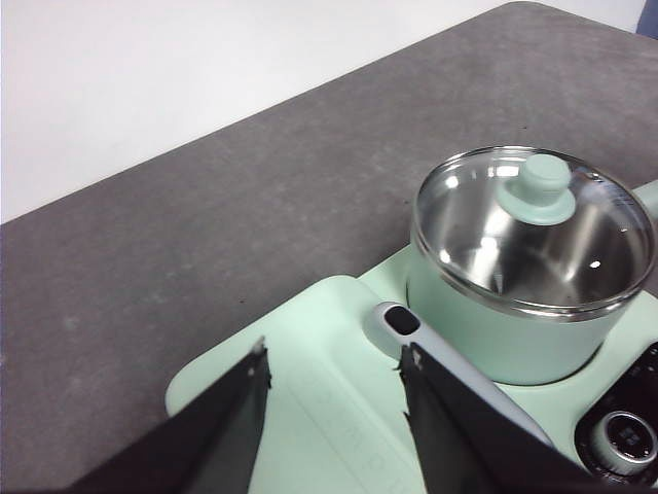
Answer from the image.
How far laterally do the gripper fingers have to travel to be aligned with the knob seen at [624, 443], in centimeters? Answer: 17.4 centimeters right
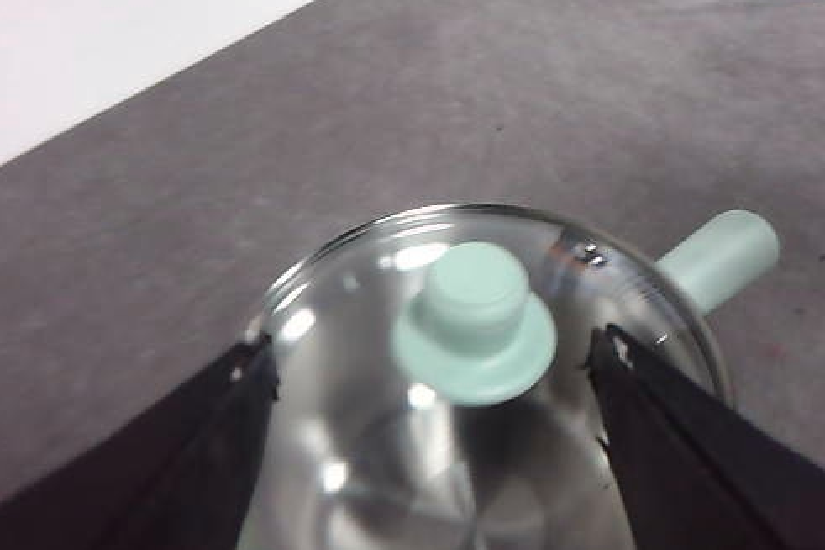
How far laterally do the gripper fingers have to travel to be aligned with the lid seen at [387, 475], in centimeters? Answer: 1.7 centimeters left
